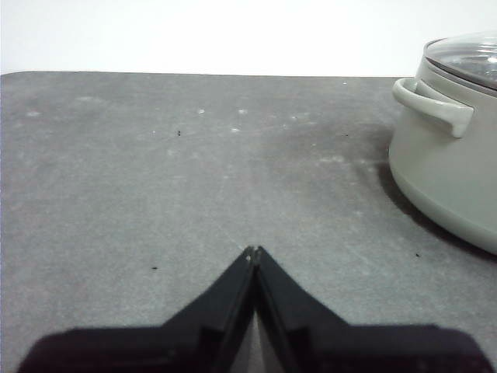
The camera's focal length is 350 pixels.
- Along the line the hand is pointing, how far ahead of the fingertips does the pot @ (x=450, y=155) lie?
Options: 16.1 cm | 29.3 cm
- 16.1 cm
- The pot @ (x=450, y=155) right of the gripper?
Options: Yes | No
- Yes
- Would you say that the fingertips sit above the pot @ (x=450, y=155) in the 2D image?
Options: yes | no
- no
